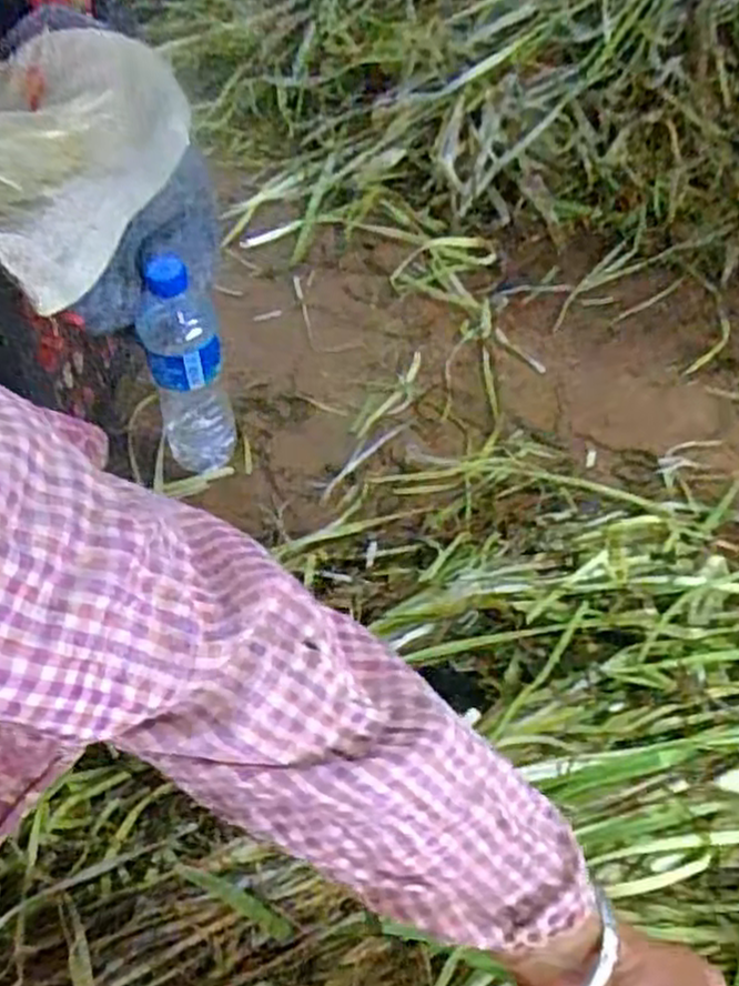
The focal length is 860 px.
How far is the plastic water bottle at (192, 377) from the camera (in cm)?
71.1
